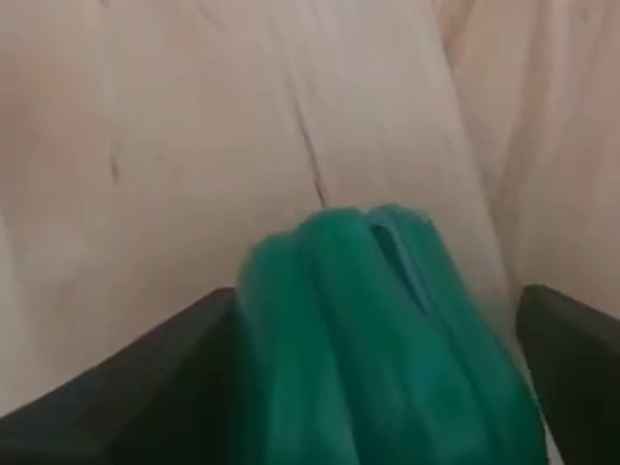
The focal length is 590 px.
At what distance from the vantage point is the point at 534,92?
0.106 m

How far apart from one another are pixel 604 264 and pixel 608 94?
0.031m

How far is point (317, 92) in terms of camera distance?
0.110 m

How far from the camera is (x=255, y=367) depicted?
87mm

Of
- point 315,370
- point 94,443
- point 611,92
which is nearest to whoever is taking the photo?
point 94,443

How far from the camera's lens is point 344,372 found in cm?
8.1

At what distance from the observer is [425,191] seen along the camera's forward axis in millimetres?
109

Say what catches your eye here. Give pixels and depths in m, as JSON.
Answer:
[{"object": "green toy pepper", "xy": [377, 376], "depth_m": 0.080}]

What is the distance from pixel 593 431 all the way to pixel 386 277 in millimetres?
36

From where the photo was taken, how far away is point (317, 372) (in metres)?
0.082

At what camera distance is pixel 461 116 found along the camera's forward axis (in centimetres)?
10.7

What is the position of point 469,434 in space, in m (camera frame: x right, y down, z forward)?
(0.021, 0.026, 0.077)

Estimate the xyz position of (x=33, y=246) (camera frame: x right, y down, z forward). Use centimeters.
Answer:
(-5.3, 0.3, 11.7)

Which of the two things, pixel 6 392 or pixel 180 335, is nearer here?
pixel 180 335

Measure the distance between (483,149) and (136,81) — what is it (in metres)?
0.067

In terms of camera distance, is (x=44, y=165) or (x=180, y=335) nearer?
(x=180, y=335)

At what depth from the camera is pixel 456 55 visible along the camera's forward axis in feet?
0.350
